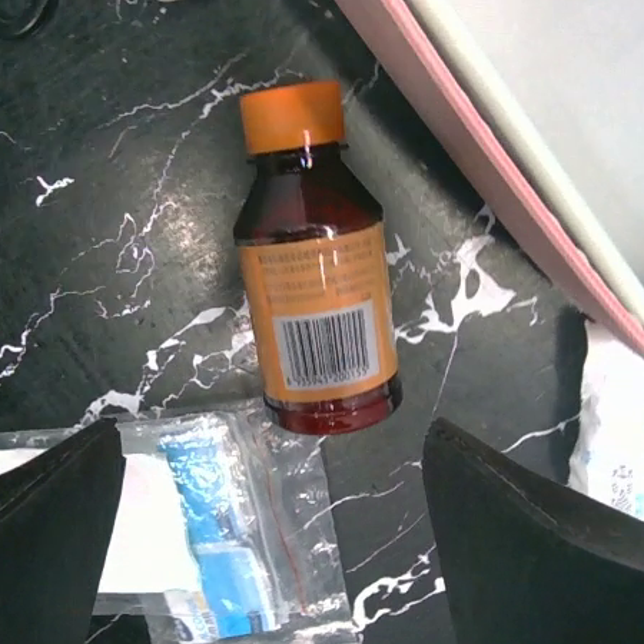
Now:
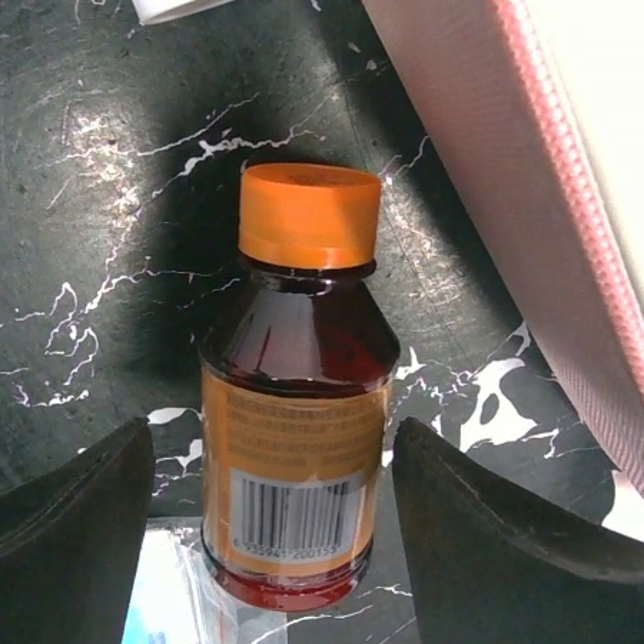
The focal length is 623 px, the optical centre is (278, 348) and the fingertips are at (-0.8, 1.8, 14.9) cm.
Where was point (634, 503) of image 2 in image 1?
[612, 351]
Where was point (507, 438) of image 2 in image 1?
[493, 309]
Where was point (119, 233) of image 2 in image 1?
[162, 169]
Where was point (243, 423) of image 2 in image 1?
[273, 274]
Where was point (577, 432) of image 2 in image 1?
[553, 297]
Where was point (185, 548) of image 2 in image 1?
[238, 422]
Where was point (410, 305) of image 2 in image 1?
[388, 199]
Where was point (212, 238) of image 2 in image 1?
[230, 163]
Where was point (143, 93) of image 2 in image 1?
[169, 61]
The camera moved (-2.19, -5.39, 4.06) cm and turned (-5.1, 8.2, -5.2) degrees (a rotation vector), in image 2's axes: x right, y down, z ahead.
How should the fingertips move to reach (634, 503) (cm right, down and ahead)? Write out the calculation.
Same point in image 1: (612, 351)
Lens distortion: small
With the camera's turn undone = (612, 351) rotated by (5.1, -8.2, 5.2) degrees = (506, 322)
Disparity in y = 322 - 503 = -181 px
Pixels from centre = 322 - 348 = -26 px
Depth = (focal length · move down - pixels from centre · move ahead) / disparity = (623 · (-5.39) - (-26) · 4.06) / (-181) = (-3357.97 - (-105.56)) / (-181) = -3252.41 / (-181) = 18.0 cm
Right of the camera = (x - centre x) · depth / focal length = (634 - 278) · 18.0 / 623 = 10.3 cm
Down from the camera = (y - centre y) · depth / focal length = (503 - 348) · 18.0 / 623 = 4.5 cm
From the fingertips = (right, down, depth) - fingertips = (10.3, 4.5, 18.0) - (-0.8, 1.8, 14.9) = (11.1, 2.7, 3.1) cm
Is that point where the fingertips would close? no
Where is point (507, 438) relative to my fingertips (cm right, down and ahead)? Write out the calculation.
Same point in image 1: (493, 309)
Lens distortion: small
With the camera's turn undone = (493, 309) rotated by (5.1, -8.2, 5.2) degrees = (404, 271)
Disparity in y = 271 - 438 = -167 px
Pixels from centre = 271 - 348 = -77 px
Depth = (focal length · move down - pixels from centre · move ahead) / disparity = (623 · (-5.39) - (-77) · 4.06) / (-167) = (-3357.97 - (-312.62)) / (-167) = -3045.35 / (-167) = 18.2 cm
Right of the camera = (x - centre x) · depth / focal length = (507 - 278) · 18.2 / 623 = 6.7 cm
Down from the camera = (y - centre y) · depth / focal length = (438 - 348) · 18.2 / 623 = 2.6 cm
From the fingertips = (right, down, depth) - fingertips = (6.7, 2.6, 18.2) - (-0.8, 1.8, 14.9) = (7.5, 0.8, 3.3) cm
Is that point where the fingertips would close? no
